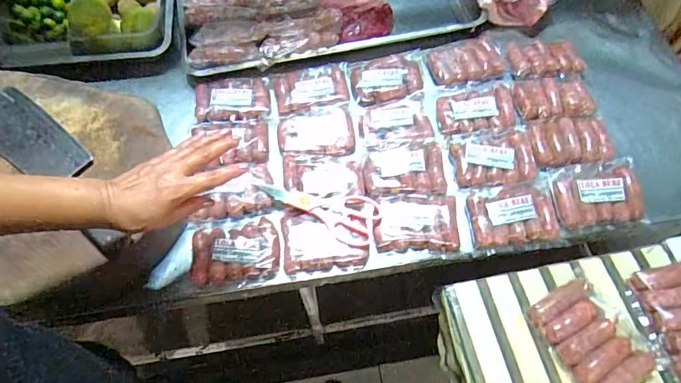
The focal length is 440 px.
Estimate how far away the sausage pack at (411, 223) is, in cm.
68.5
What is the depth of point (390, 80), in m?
0.798
